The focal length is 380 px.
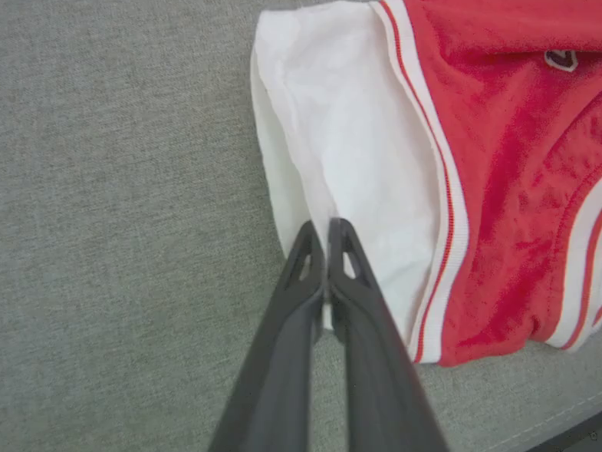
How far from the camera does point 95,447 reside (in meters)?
0.14

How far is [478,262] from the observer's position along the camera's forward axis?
0.527 feet

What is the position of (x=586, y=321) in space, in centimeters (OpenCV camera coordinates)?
(12.5, 4.2, 15.9)

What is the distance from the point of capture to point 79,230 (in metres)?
0.15

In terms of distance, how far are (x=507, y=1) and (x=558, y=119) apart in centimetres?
6.5

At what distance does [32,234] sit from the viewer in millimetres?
146

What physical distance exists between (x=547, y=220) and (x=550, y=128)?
0.04 meters

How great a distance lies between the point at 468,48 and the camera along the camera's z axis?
16.5 centimetres

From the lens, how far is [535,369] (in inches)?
6.78

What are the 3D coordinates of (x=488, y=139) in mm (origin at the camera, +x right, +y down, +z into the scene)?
(85, -39, 164)

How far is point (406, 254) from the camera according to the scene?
5.92 inches

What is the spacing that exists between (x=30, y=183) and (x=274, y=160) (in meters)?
0.10

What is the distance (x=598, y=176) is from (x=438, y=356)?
0.12 m

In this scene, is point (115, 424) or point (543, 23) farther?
point (543, 23)

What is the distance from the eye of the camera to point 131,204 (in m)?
0.15

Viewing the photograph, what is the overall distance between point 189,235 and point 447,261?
4.11 inches

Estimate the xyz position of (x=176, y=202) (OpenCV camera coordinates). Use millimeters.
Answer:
(-50, -10, 153)

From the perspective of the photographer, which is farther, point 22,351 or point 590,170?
point 590,170

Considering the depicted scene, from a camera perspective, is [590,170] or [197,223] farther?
[590,170]

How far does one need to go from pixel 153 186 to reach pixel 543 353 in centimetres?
19.0

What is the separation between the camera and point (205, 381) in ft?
0.48
